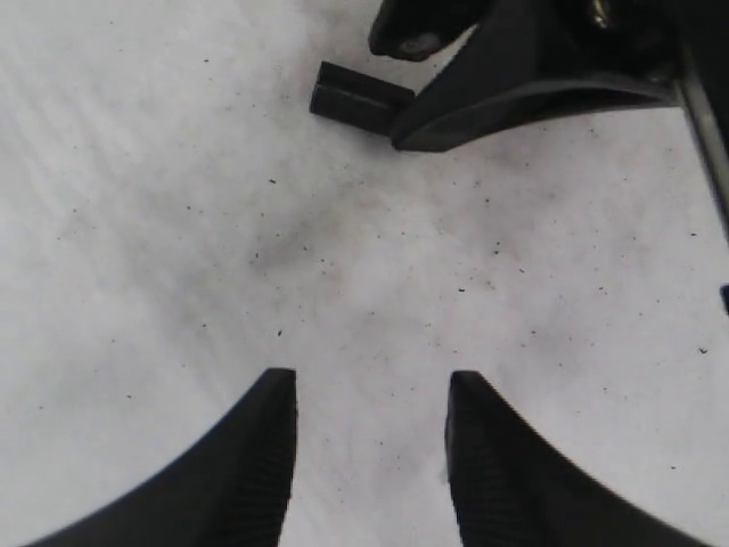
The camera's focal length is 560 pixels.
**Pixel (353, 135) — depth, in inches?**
7.9 inches

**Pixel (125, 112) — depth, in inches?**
7.4 inches

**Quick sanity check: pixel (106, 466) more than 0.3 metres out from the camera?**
no

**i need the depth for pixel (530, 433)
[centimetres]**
9.0 centimetres

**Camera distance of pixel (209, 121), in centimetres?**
19.3 centimetres

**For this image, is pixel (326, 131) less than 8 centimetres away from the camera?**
no

